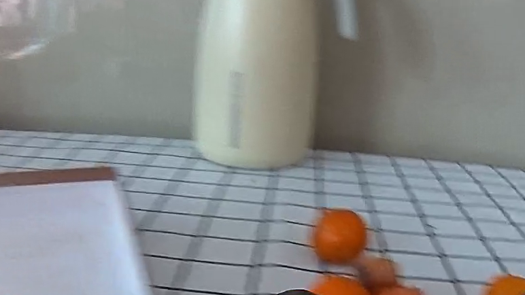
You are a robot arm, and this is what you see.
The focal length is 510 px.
Q: Edge to edge, how wide is the orange-brown fruit at (339,238) in millimeters?
A: 38 millimeters
Q: Estimate the distance that separates the cream thermos jug at (256,79) and the orange-brown fruit at (339,238). (Unit: millimeters)
A: 234 millimeters
Q: checking depth order, the orange-brown fruit at (339,238) or the cream thermos jug at (256,79) nearer the camera?
A: the orange-brown fruit
